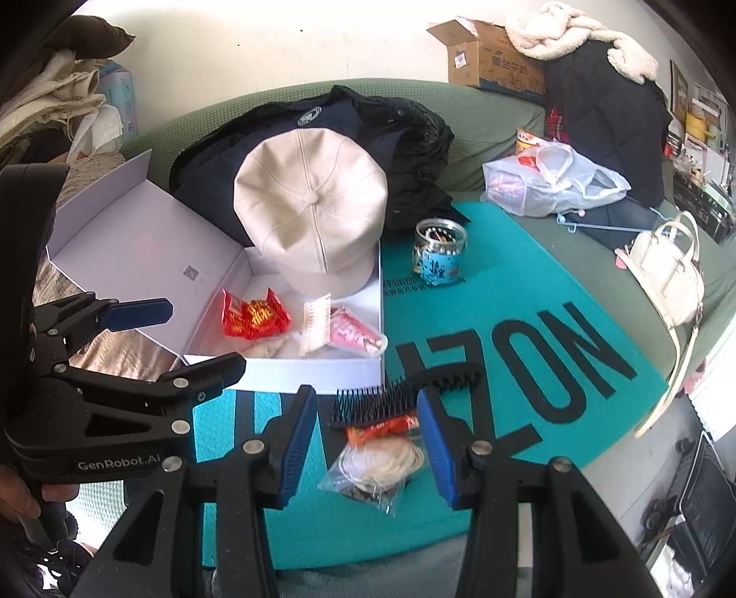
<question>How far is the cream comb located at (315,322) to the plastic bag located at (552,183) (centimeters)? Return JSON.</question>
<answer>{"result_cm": 66.9}</answer>
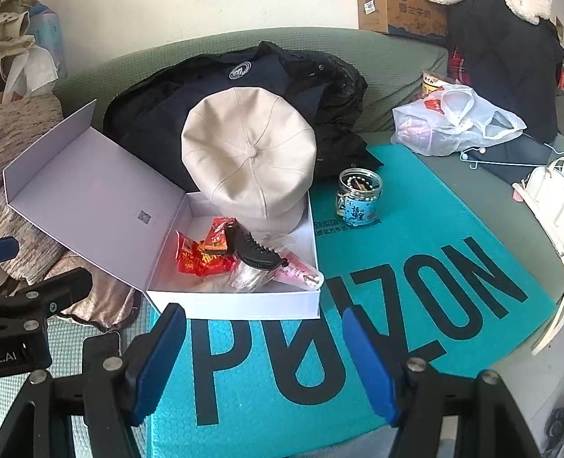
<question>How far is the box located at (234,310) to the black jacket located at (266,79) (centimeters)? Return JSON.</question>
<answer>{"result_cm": 40.6}</answer>
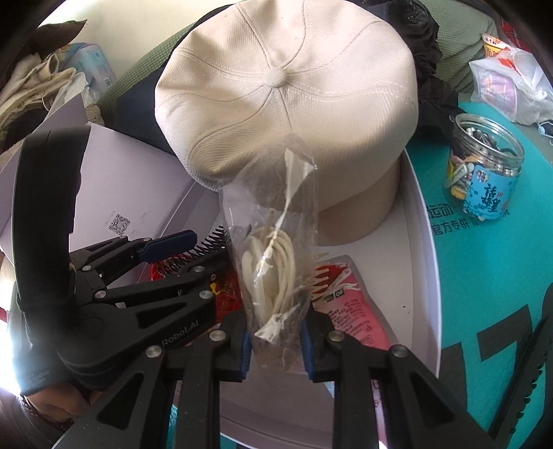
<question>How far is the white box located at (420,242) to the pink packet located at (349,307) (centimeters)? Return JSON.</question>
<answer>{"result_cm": 6.3}</answer>
